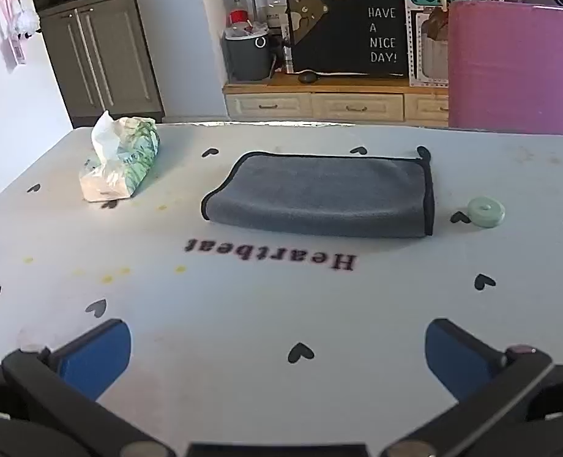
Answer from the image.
From where the camera stands, is the spot at pixel (264, 320) or the spot at pixel (227, 21) closer?
Answer:
The spot at pixel (264, 320)
Ranking the spot at pixel (28, 139) and the spot at pixel (68, 44) by distance from the camera, which comes out farther?
Answer:
The spot at pixel (68, 44)
What's the camera's distance to the spot at pixel (356, 171) in metres?
Answer:
Approx. 0.66 meters
So which is further, the spot at pixel (92, 19) or the spot at pixel (328, 290)?
Answer:
The spot at pixel (92, 19)
In three-dimensional space, how far apart are the spot at pixel (68, 44) and the spot at pixel (28, 139) in metres?
Answer:
Approx. 1.65 meters
